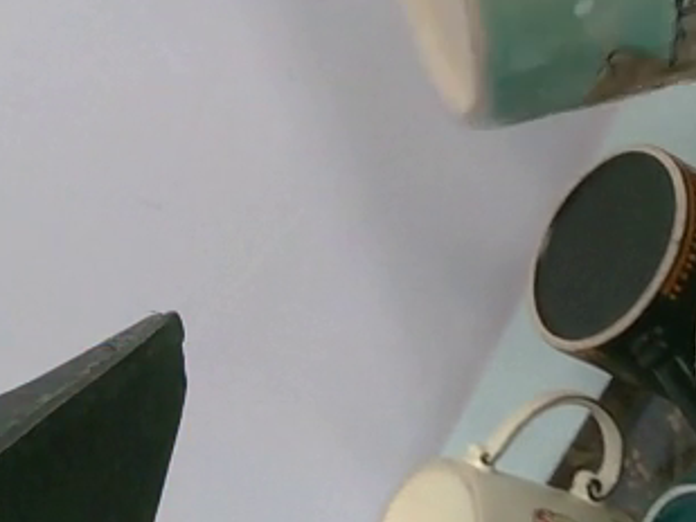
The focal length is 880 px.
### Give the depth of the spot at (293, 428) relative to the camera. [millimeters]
Approximately 615 millimeters.

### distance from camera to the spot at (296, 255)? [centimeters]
Approximately 58.1 centimeters.

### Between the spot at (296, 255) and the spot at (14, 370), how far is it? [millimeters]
Approximately 181 millimeters.

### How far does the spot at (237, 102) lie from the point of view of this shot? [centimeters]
Approximately 54.5 centimeters.

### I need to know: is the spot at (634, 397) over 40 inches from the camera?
No.

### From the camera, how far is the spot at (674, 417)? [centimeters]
Approximately 45.9 centimeters.

